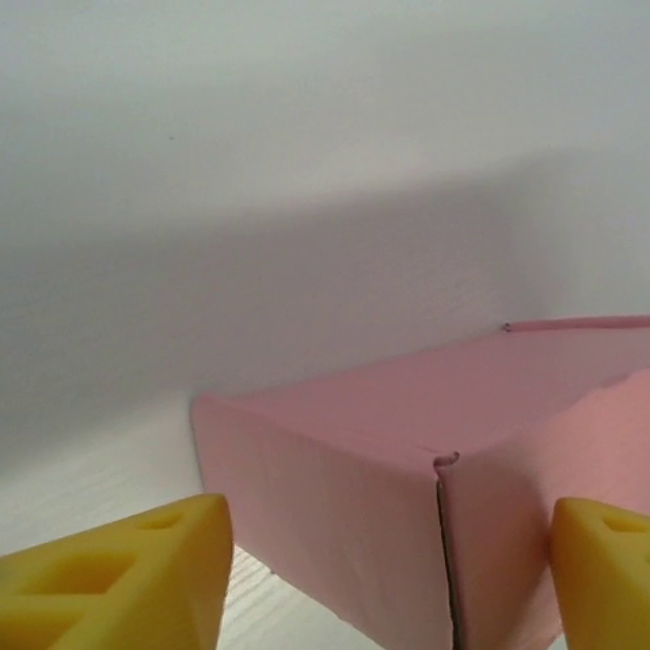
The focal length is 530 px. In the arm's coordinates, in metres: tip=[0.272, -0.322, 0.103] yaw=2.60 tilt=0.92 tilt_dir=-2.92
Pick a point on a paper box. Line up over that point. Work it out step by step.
Paper box: at (357, 449)
Going straight down, the gripper lands at: (402, 523)
Error right in the image ≈ -0.006 m
Error up in the image ≈ 0.013 m
Image right, in the arm's axes = (cos(yaw), sin(yaw)) = (cos(2.60), sin(2.60)) = (-0.857, 0.516)
Image up, in the arm's axes = (-sin(yaw), cos(yaw)) = (-0.516, -0.857)
Move = error right × image right + error up × image up = -0.006 × (-0.857, 0.516) + 0.013 × (-0.516, -0.857) = (-0.002, -0.014) m
Goal = tip + move = (0.272, -0.322) + (-0.002, -0.014) = (0.270, -0.336) m
Distance to move = √((-0.002)² + (-0.014)²) = 0.014 m
Already lined up (within 0.02 m)? 0.014 < 0.02, so yes
